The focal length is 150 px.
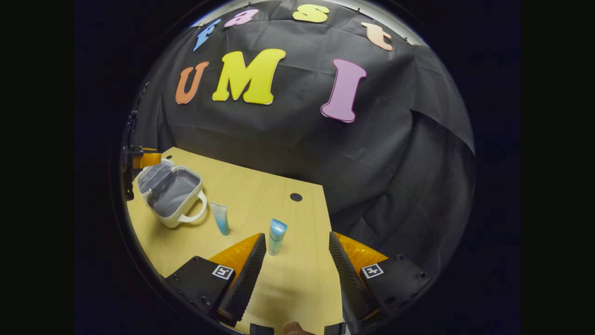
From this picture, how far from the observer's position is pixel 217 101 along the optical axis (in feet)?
1.872

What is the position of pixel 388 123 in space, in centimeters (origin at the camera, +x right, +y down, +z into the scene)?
(45.0, -32.4, 60.1)

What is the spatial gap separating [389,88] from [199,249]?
3.385 feet

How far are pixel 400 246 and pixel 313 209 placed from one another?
2.043ft

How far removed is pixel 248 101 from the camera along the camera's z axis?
57.7 centimetres

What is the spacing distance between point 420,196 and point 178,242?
3.429ft

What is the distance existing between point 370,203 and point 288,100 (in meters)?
0.807

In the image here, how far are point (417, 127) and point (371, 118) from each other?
30.7cm

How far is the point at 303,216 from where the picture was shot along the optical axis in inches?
22.59

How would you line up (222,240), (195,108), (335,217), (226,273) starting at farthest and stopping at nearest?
(335,217)
(195,108)
(222,240)
(226,273)

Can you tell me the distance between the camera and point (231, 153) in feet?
2.425

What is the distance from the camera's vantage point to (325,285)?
1.078 feet

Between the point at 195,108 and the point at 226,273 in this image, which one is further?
the point at 195,108

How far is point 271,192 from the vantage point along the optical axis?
25.82 inches

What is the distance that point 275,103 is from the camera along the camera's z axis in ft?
1.901

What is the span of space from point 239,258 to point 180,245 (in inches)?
15.64

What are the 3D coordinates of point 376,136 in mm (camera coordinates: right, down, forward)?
(388, -250, 642)

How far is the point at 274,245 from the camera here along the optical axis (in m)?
0.350

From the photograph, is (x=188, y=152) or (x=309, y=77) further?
(x=188, y=152)

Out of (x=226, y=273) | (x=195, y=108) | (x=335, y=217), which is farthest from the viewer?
(x=335, y=217)

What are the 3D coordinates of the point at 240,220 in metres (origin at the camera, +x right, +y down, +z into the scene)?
(-0.190, 0.150, 0.479)

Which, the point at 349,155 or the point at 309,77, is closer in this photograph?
the point at 309,77

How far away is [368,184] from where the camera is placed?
2.619 ft
